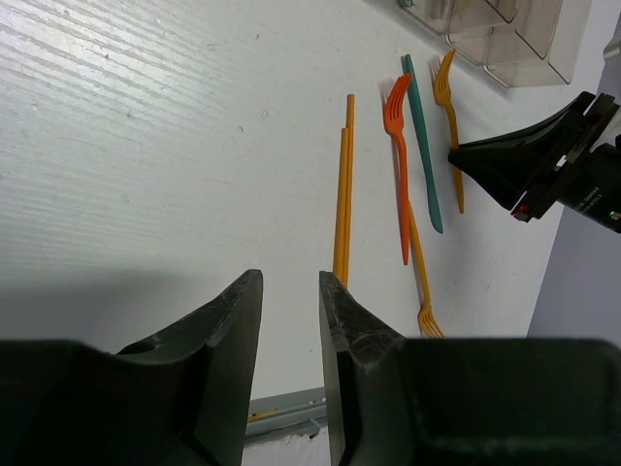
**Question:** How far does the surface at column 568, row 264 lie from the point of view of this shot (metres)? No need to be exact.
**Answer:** ~0.71 m

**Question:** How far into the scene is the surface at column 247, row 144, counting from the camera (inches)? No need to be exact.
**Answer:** ~9 in

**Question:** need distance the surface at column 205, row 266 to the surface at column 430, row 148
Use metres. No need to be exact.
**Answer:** ~0.25 m

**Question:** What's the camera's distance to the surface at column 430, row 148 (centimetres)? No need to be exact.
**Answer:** ~37 cm

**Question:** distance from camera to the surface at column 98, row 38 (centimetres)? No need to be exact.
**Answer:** ~18 cm

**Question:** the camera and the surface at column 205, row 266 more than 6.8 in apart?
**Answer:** yes

